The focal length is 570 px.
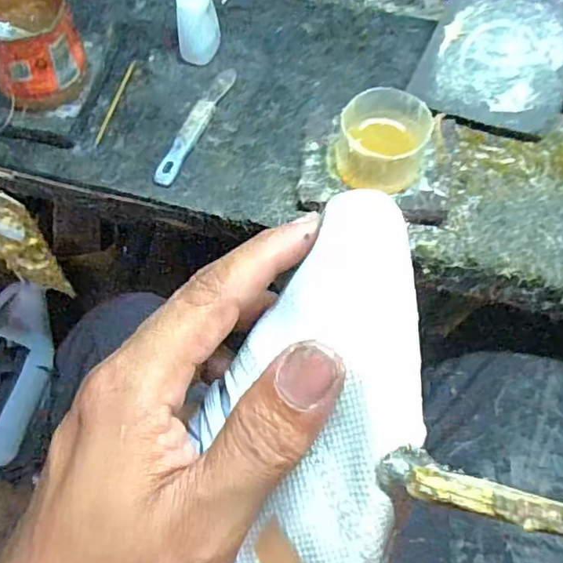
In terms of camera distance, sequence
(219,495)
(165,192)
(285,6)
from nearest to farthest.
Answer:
(219,495)
(165,192)
(285,6)

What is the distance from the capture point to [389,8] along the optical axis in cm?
57.0

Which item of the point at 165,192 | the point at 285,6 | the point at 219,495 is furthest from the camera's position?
the point at 285,6

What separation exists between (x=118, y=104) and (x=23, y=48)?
0.319 feet

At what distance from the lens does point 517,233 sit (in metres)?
0.456

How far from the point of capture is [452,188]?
46.2 cm

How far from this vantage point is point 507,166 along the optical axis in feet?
1.567

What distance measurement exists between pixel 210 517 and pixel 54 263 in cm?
53.3

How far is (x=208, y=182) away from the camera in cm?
48.0

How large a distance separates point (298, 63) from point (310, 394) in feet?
1.441

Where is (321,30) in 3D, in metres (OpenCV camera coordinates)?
(0.036, -0.235, 0.540)

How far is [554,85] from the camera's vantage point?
0.472 metres

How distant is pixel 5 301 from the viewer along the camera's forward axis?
2.772 ft

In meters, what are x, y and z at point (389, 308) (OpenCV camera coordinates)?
(0.033, 0.008, 0.181)

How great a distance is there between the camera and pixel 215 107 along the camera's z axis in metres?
0.510

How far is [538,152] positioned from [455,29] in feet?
0.409

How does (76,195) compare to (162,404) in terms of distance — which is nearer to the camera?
(162,404)

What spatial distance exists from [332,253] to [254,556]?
9.7 centimetres

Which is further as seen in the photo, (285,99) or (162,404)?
(285,99)

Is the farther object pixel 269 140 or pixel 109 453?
pixel 269 140

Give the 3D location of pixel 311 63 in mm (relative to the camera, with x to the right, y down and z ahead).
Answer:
(27, -201, 528)

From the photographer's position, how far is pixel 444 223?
18.13 inches

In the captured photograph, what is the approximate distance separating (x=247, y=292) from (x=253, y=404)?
38 millimetres
